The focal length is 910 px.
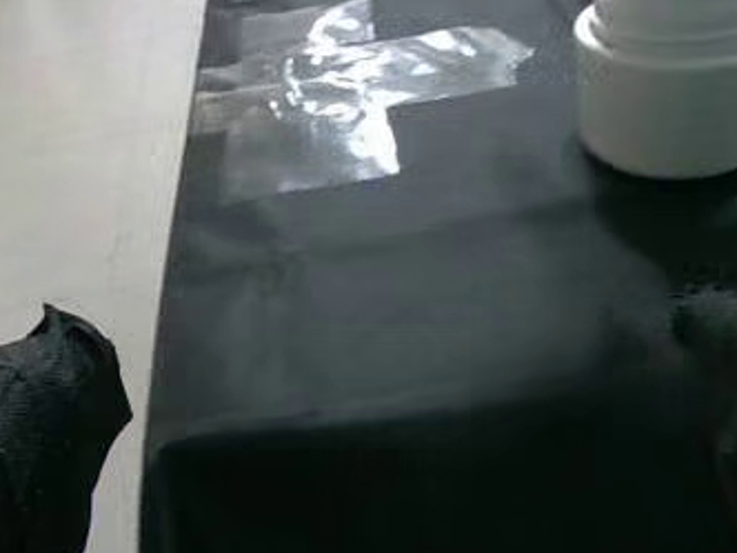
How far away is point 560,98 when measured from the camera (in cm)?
31.1

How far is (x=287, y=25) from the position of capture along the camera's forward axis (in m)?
0.398

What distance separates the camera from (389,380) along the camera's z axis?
21.3 centimetres

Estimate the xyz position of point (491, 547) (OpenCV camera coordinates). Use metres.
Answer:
(0.029, 0.064, 0.215)

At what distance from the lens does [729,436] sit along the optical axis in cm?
9.5

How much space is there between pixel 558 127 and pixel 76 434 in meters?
0.235

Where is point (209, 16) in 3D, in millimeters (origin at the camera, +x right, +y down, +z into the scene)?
(-75, -121, 424)

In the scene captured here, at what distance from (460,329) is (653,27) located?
0.092 m

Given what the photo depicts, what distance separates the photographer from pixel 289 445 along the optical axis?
20.4 centimetres

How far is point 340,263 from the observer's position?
0.251 meters

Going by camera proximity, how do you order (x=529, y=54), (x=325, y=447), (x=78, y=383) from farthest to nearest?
(x=529, y=54), (x=325, y=447), (x=78, y=383)

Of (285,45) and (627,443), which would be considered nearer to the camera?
(627,443)

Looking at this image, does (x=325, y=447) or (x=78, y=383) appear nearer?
(x=78, y=383)

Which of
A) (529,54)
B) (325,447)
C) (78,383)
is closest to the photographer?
(78,383)

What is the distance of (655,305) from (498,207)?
58mm

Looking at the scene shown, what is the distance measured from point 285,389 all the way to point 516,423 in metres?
0.054

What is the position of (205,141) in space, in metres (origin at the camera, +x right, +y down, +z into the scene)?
(-0.058, -0.048, 0.322)

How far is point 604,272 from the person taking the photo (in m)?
0.233

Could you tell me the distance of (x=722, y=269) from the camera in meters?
0.228

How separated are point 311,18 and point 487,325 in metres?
0.224

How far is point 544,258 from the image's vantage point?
24.1 centimetres

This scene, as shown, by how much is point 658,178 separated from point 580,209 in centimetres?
2.5
